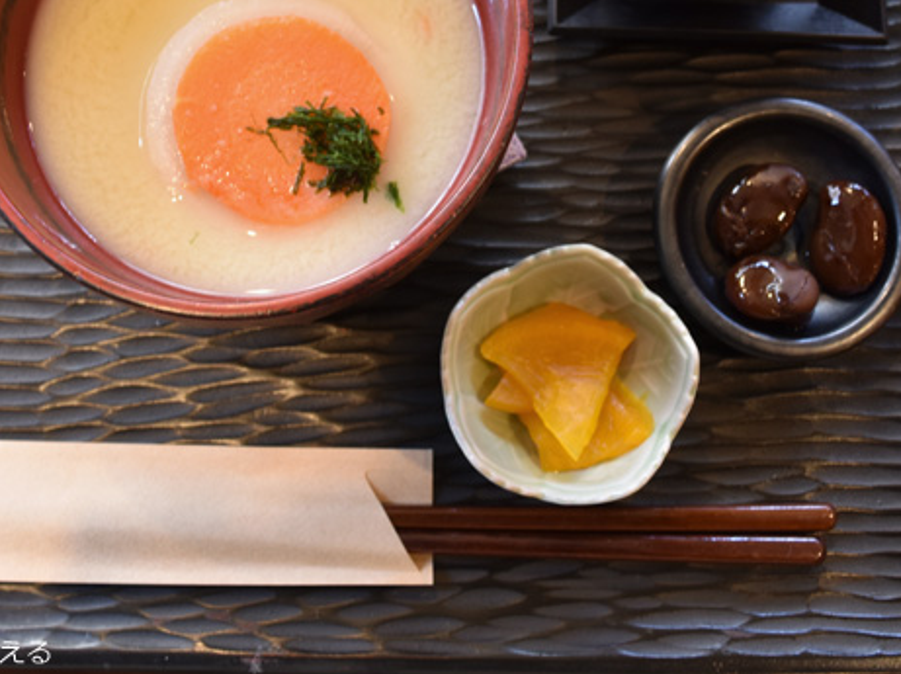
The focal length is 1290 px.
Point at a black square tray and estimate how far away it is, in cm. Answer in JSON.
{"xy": [387, 342], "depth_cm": 33.6}
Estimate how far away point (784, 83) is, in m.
0.351
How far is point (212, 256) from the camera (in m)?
0.312
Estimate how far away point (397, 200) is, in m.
0.315
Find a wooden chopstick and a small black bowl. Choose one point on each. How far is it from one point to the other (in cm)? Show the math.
Wooden chopstick: at (624, 520), depth ≈ 32.2 cm
Small black bowl: at (819, 165), depth ≈ 33.9 cm
Gap across the image ≈ 10.4 cm
Depth gap = 33.9 − 32.2 = 1.7 cm
Total distance = √(gap across the image² + depth gap²) = √(10.4² + 1.7²) = 10.5 cm
